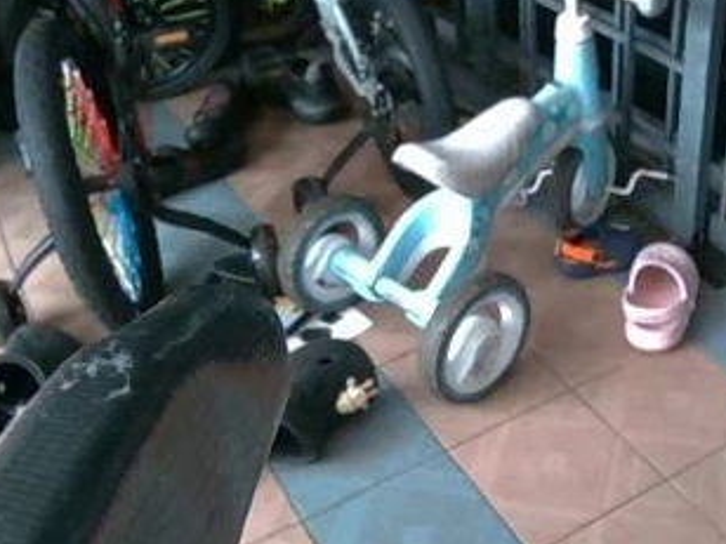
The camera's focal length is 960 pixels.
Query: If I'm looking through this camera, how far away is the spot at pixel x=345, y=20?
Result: approx. 1.50 metres
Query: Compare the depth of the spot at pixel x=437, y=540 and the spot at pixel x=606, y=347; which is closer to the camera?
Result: the spot at pixel x=437, y=540
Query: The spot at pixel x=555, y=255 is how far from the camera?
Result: approx. 1.36 metres
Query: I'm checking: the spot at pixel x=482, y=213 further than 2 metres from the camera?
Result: no
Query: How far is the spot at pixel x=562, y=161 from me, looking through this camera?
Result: approx. 1.34 metres
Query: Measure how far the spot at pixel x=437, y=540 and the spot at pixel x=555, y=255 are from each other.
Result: approx. 0.49 metres
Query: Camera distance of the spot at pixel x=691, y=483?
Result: approx. 1.03 metres
